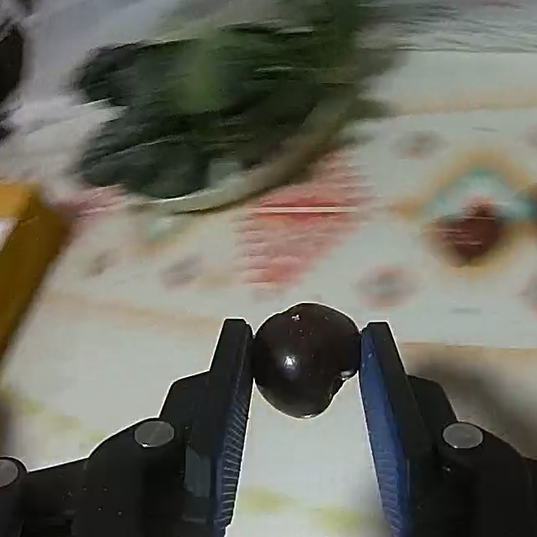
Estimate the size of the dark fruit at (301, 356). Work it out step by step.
Physical size ≈ 2.7 cm
Edge pixels: (266, 398), (339, 312)
Size in the image = √((339 − 266)² + (398 − 312)²) = 113 px
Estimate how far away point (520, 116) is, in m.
0.258
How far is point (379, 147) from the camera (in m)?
0.283
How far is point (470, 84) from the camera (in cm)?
29.1
